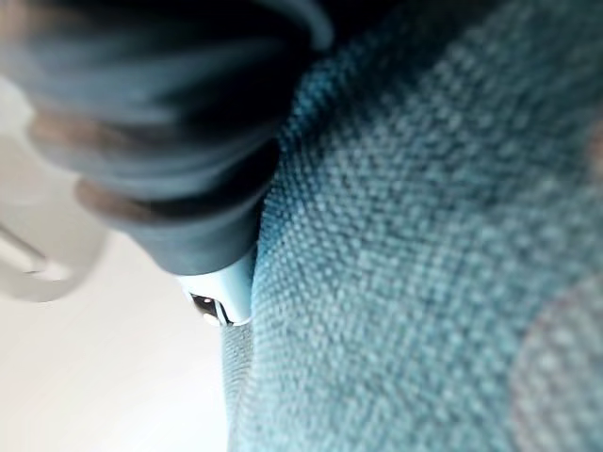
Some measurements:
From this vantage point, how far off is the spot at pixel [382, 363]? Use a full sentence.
The camera is separated from the spot at pixel [382, 363] by 5.5 cm.
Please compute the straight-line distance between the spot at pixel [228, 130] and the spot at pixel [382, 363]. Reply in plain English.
Straight-line distance, the spot at pixel [228, 130] to the spot at pixel [382, 363]: 5.5 cm.
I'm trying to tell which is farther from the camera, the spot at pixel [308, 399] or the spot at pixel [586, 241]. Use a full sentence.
Between the spot at pixel [586, 241] and the spot at pixel [308, 399], the one that lies farther from the camera is the spot at pixel [308, 399].
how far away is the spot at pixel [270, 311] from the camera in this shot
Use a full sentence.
In camera coordinates, the spot at pixel [270, 311] has a depth of 8.0 cm.
